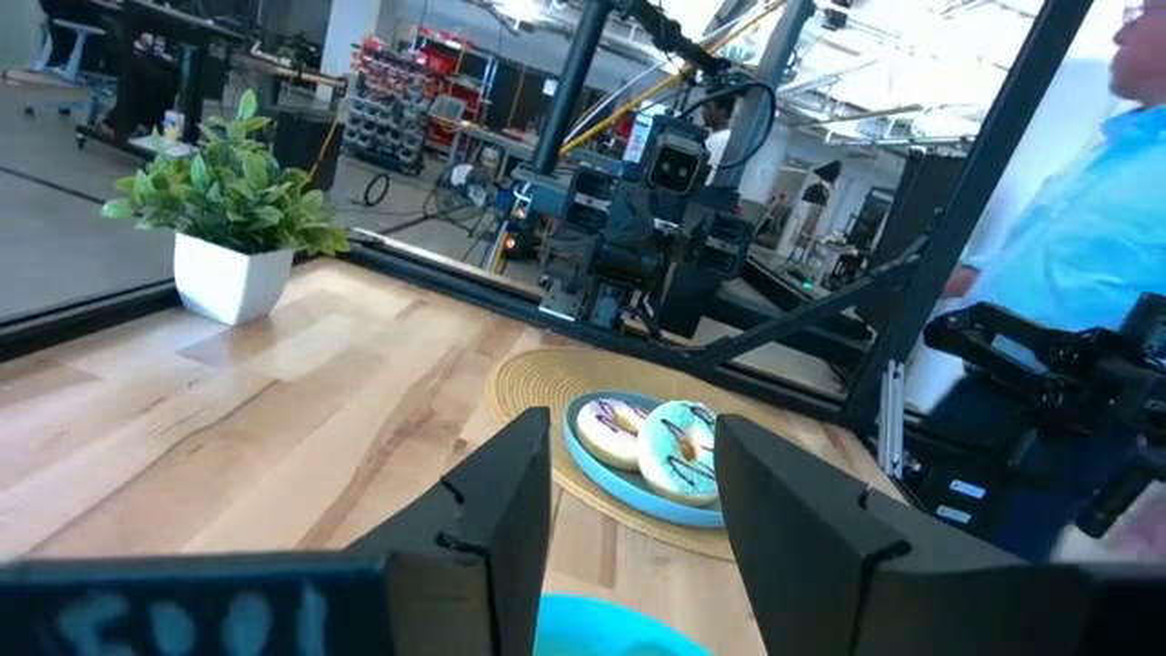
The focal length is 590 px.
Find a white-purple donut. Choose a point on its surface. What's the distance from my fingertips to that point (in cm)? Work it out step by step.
Where the fingertips would meet: at (643, 436), depth ≈ 11.0 cm
White-purple donut: at (609, 420), depth ≈ 44.4 cm
Ahead = object depth - fingertip depth = 44.4 - 11.0 = 33.4 cm
Right of the fingertips ≈ 0.6 cm
Down from the fingertips ≈ 4.6 cm
Straight-line distance = √(ahead² + right² + down²) = √(33.4² + 0.6² + 4.6²) = 33.7 cm
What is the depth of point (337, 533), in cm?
27.8
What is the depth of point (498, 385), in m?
0.441
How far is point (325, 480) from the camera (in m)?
0.306
